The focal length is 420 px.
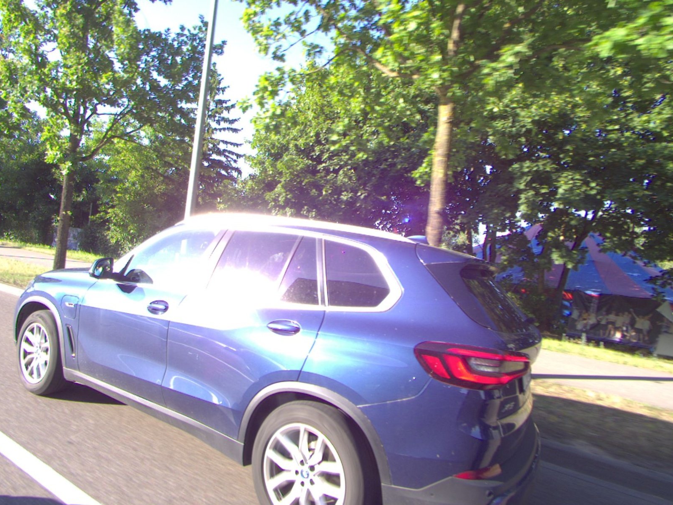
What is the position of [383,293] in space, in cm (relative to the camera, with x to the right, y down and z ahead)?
(25, 21, 225)

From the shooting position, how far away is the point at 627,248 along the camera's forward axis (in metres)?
12.4

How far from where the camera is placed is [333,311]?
246cm

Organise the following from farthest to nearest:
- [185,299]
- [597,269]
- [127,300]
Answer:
1. [597,269]
2. [127,300]
3. [185,299]

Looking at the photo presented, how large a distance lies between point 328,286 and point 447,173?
12.7 feet

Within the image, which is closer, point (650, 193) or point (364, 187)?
point (650, 193)

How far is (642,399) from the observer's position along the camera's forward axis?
6097 mm

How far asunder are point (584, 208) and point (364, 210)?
6185mm

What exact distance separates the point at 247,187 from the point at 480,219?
12867mm

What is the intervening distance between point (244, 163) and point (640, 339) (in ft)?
63.7

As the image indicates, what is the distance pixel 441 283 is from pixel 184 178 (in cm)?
2529

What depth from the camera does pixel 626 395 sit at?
20.3 ft

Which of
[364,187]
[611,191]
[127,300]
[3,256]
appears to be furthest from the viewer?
[3,256]

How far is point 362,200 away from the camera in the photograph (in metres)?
14.6

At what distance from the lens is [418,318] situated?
7.02ft

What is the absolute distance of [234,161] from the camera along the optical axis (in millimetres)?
27716

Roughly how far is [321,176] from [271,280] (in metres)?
13.9

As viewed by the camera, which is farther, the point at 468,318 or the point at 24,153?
the point at 24,153

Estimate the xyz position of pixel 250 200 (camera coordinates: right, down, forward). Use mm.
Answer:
(-4415, -2519, 21078)

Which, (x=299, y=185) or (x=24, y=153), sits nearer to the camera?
(x=299, y=185)

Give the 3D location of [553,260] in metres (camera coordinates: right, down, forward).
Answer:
(6.74, 0.26, 13.30)

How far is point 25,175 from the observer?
2791cm

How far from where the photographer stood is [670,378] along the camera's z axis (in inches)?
305
